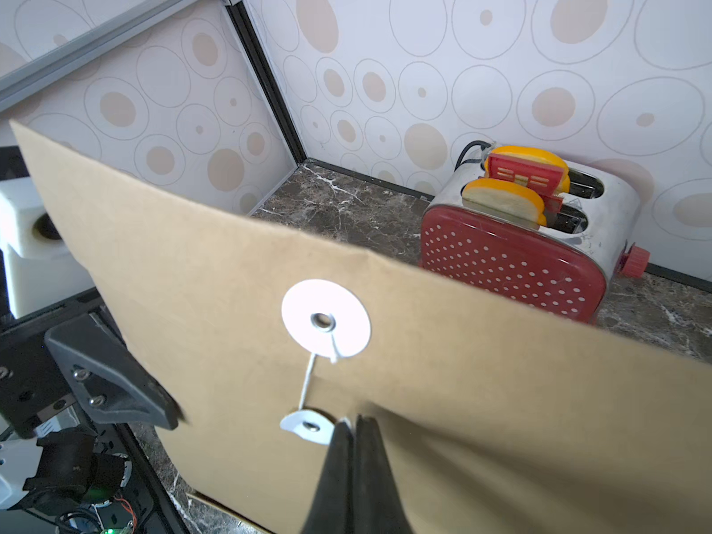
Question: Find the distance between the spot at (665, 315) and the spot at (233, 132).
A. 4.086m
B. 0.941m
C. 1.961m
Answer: B.

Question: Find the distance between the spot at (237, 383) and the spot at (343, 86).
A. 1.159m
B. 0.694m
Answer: B.

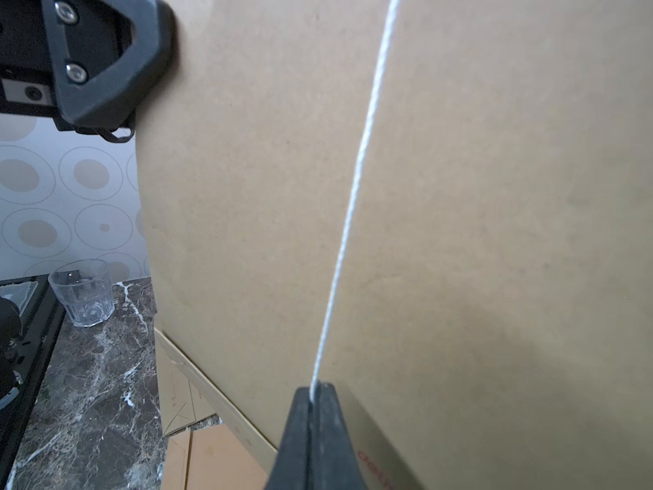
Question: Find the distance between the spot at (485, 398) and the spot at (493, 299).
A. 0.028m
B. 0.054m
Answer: A.

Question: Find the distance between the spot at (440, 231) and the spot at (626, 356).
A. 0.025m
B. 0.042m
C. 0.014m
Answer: B.

